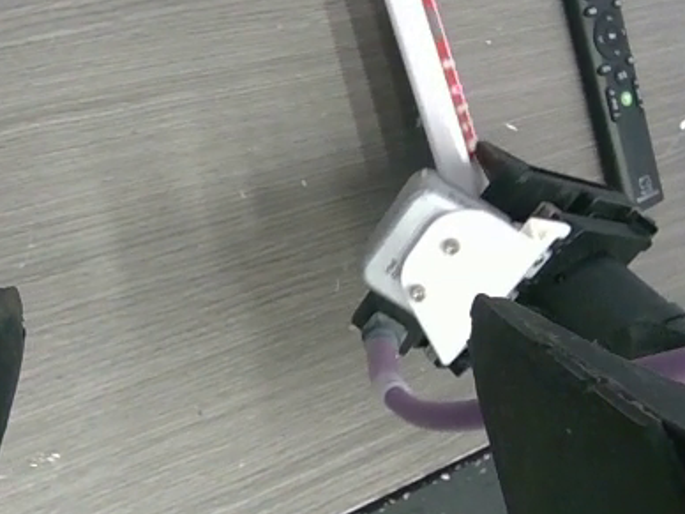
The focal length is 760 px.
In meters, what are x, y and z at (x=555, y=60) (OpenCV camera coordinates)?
(0.128, -0.120, 0.476)

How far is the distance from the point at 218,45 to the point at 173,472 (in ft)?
0.661

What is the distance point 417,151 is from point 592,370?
326 millimetres

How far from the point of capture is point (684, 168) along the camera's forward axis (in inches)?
21.47

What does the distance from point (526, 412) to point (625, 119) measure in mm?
412

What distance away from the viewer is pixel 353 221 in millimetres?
401

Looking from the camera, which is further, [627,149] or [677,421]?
[627,149]

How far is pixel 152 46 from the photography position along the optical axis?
337 mm

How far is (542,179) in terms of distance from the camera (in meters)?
0.302

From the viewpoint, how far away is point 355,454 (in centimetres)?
40.8

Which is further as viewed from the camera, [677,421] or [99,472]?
[99,472]

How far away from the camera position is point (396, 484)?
42.3cm

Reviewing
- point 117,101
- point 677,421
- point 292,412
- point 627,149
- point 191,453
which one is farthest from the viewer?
point 627,149

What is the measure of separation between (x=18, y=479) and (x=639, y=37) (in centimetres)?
45.6

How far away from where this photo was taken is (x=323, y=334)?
0.394m

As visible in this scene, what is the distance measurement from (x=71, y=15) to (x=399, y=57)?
177 millimetres

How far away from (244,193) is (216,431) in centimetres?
11.5

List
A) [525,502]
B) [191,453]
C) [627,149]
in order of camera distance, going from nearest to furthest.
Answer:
[525,502] → [191,453] → [627,149]

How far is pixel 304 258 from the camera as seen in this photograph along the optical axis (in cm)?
38.6

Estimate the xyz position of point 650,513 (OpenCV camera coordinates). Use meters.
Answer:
(0.032, 0.027, 0.087)

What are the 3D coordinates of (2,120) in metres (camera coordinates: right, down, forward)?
(-0.142, -0.057, 0.303)

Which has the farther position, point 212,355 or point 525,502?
point 212,355

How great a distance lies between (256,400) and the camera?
375 mm
